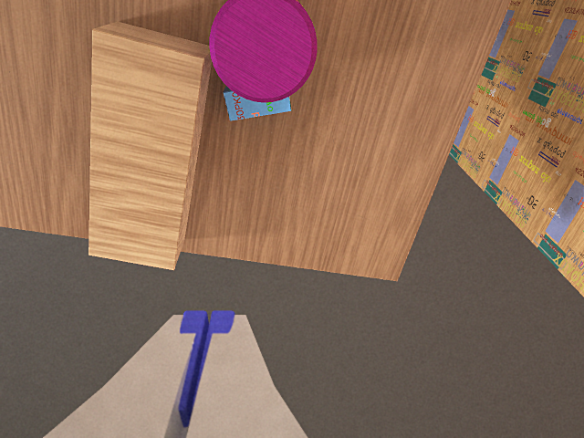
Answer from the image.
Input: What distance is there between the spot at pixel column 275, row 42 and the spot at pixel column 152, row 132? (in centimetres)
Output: about 14.2 cm
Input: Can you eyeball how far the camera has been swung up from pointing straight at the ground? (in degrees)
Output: about 31°
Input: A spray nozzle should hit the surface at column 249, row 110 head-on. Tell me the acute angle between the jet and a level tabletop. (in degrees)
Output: about 90°
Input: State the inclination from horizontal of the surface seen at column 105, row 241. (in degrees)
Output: about 0°
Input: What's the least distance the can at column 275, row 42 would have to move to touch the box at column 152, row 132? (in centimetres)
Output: about 1.3 cm
